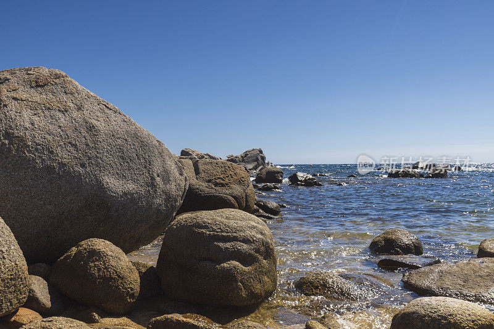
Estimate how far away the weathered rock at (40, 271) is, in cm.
390.2
